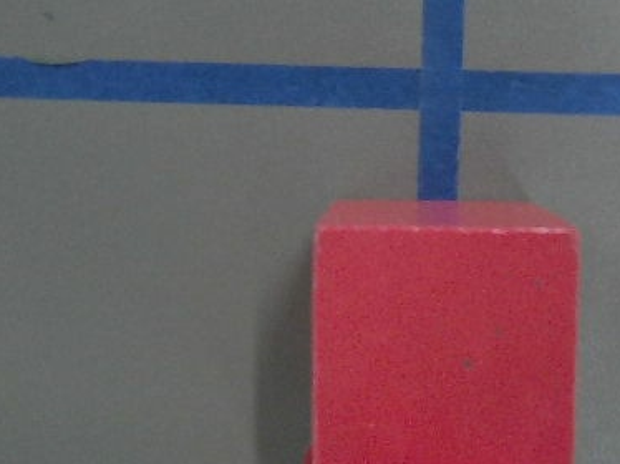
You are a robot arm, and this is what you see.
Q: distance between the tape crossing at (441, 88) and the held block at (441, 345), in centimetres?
7.0

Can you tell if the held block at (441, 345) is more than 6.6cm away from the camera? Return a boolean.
true

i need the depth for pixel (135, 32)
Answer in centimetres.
19.1

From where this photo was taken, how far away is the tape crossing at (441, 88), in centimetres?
18.4

